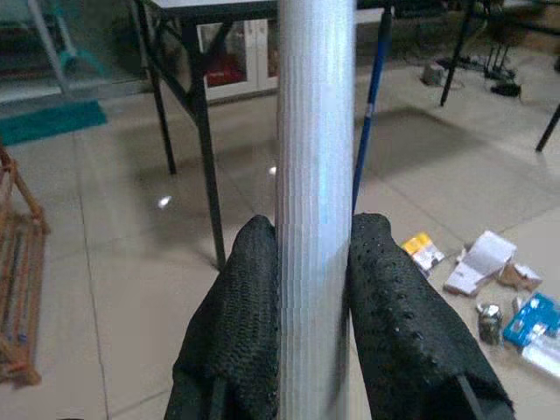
Nearer to camera: the point at (360,238), or the point at (90,395)? Answer: The point at (360,238).
Which has the lower depth value, the point at (296,88) or the point at (431,221)? Answer: The point at (296,88).
Distance to the point at (32,296) exceeds distance to the point at (361,282) by how much in mm? Answer: 881 millimeters.
If you stretched a string from the point at (90,395) straight to the point at (431,221), how long would it be in mm? Answer: 1141 millimeters.
